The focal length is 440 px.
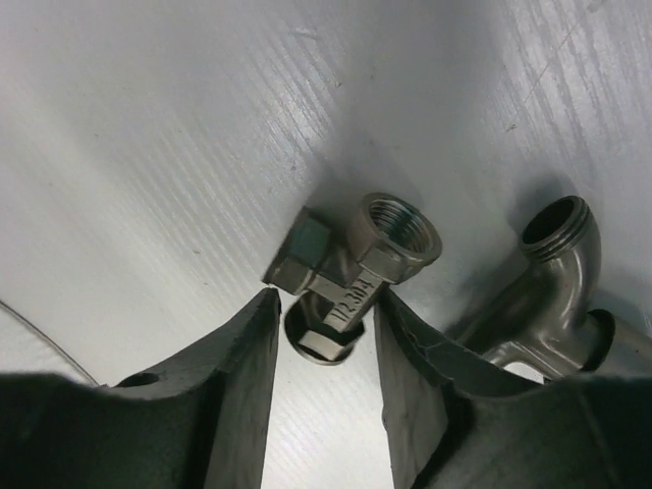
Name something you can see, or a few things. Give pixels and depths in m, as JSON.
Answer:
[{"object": "counter", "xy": [613, 82], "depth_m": 0.102}]

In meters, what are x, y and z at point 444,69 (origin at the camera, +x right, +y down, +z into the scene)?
(0.029, -0.043, 0.109)

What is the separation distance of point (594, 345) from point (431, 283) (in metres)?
0.049

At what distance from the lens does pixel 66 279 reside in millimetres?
185

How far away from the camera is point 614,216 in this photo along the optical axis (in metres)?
0.119

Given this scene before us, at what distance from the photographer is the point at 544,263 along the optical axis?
0.113 m

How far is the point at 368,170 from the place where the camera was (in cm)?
12.8

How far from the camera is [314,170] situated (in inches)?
5.19

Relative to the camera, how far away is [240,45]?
117mm

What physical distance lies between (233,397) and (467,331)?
0.088 m

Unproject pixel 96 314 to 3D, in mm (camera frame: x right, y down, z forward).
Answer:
(-101, 31, 193)

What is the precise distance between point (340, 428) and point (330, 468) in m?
0.035

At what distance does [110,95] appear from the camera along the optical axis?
0.133 metres

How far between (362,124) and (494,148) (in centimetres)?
3.6

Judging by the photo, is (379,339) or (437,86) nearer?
(437,86)

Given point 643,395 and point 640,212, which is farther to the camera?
point 640,212

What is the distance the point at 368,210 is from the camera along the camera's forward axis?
0.403 ft
